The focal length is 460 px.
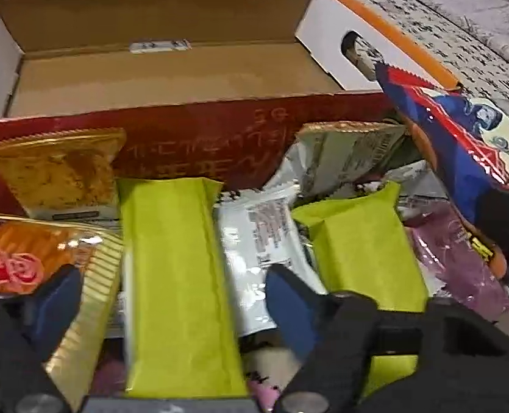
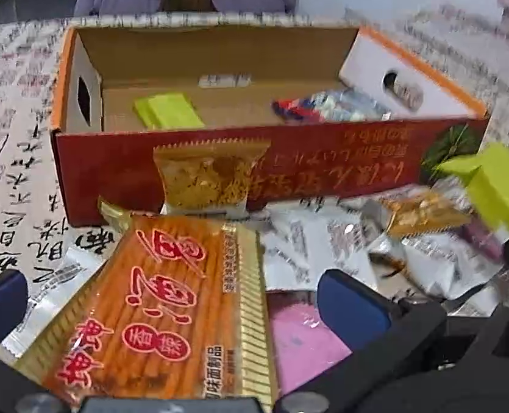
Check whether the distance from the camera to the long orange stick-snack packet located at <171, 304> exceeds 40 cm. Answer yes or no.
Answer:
no
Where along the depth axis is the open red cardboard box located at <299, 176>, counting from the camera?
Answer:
30.5 cm
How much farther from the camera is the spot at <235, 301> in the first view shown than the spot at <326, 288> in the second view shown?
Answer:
5.9 cm
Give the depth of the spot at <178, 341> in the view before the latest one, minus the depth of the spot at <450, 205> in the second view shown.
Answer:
-13.2 cm
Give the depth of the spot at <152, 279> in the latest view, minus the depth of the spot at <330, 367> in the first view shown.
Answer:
11.6 cm
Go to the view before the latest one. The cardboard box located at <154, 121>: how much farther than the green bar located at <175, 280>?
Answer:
4.0 cm
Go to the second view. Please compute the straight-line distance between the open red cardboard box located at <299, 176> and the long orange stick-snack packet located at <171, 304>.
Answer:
14.9 cm
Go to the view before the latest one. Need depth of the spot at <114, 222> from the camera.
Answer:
22.7 cm
